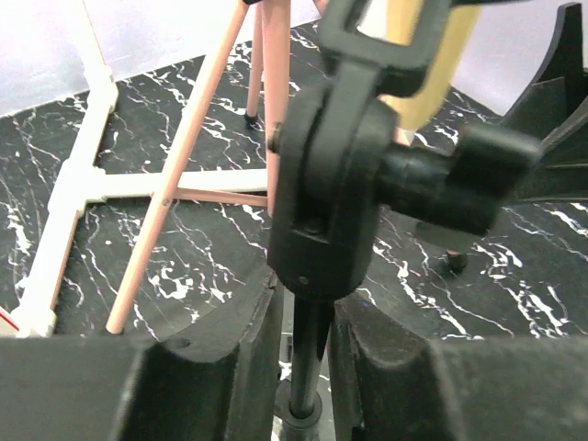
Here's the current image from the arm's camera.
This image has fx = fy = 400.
Guess how far pixel (8, 192) is from the lens. (Unit: centimeters) Answer: 46.7 centimeters
Along the viewing direction, how far away is pixel (322, 236) in centimeters? Answer: 8.3 centimeters
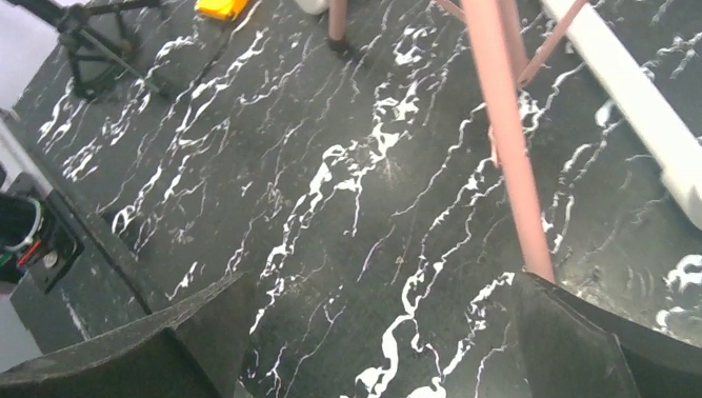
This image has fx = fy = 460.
Guess how far pixel (380, 316) is from the lens. (Unit: centimeters) Answer: 34.7 centimeters
Along the viewing direction, how far away is pixel (142, 20) in centimeters? Answer: 65.6 centimeters
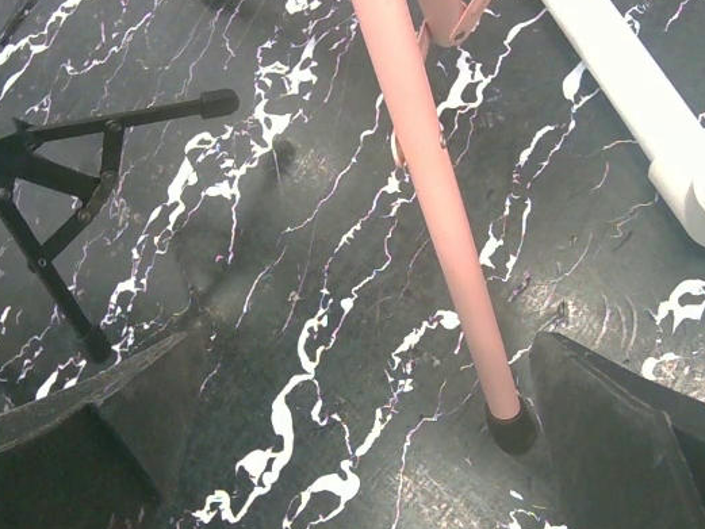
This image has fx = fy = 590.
Guess how far pixel (383, 434) is from the lens. (Unit: centimeters) Answer: 29.1 centimeters
Along the viewing direction, how far away is pixel (149, 315) in centimeters? Answer: 36.0 centimeters
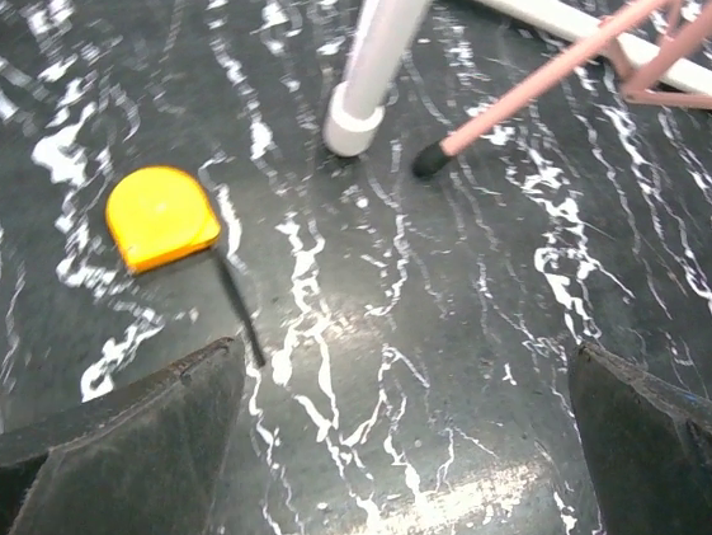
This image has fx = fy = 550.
Guess how far pixel (543, 423) is from the lens. (Unit: centimeters) Answer: 37.9 centimeters
Along the viewing direction, how far away is pixel (443, 172) in centimeters? Answer: 42.6 centimeters
